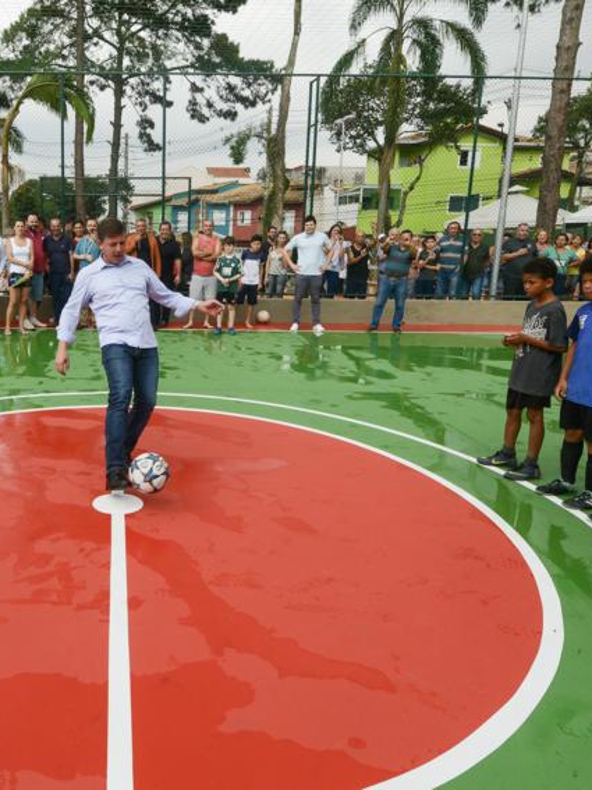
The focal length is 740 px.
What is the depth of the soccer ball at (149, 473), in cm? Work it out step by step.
Opposite edges: (149, 451), (149, 494)
Real size ~ 29.9 cm
Size in the image = 494 - 451 = 43 px
Distance from the camera = focal length * real size / size in the image = 740 * 29.9 / 43 = 514.6 cm
